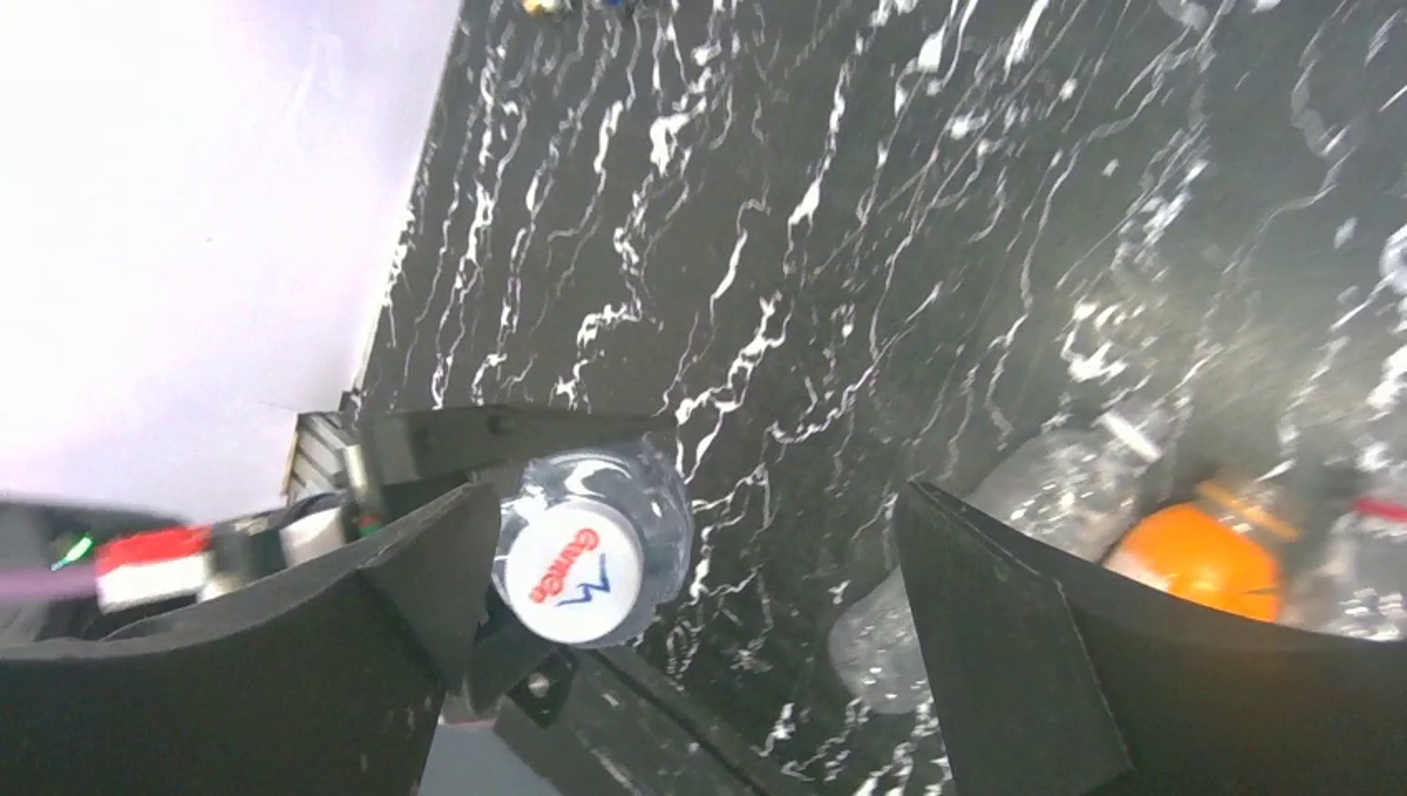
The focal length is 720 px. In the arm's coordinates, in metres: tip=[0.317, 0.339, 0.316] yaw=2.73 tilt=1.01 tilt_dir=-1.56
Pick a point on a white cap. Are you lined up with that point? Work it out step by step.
White cap: at (573, 567)
Where the gripper would land if lowered vertically: (989, 443)
Gap right in the picture ≈ -0.033 m
Gap up in the picture ≈ -0.019 m
Picture right, in the arm's axes = (cos(yaw), sin(yaw)) = (cos(2.73), sin(2.73)) = (-0.916, 0.400)
Picture up, in the arm's axes = (-sin(yaw), cos(yaw)) = (-0.400, -0.916)
Move = gap right × picture right + gap up × picture up = -0.033 × (-0.916, 0.400) + (-0.019) × (-0.400, -0.916) = (0.038, 0.004) m
New position = tip + move = (0.317, 0.339) + (0.038, 0.004) = (0.355, 0.343) m
Distance to move = √(0.038² + 0.004²) = 0.038 m
Lined up (within 0.02 m)? 0.038 ≥ 0.02, so no
